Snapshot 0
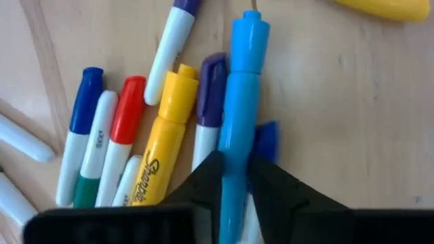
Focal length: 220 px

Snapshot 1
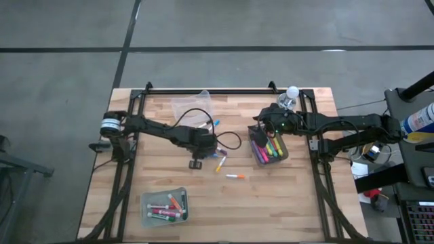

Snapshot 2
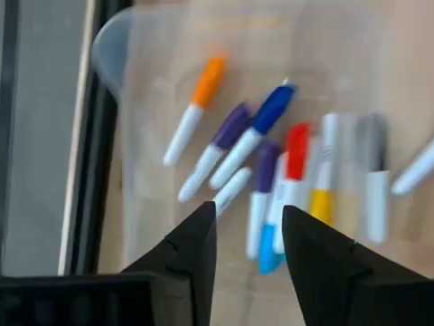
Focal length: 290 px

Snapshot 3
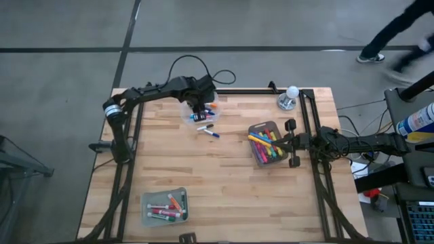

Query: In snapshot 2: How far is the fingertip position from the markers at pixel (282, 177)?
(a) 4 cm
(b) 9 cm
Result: (b)
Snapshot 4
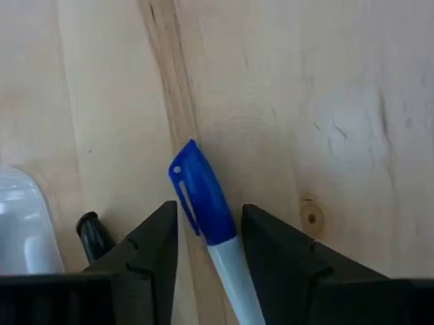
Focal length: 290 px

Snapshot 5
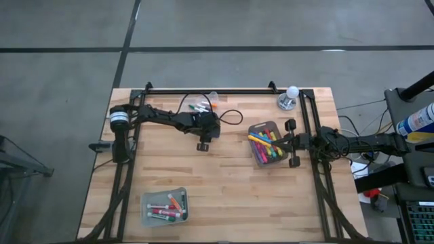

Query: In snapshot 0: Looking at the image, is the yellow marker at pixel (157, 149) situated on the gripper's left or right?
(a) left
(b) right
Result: (a)
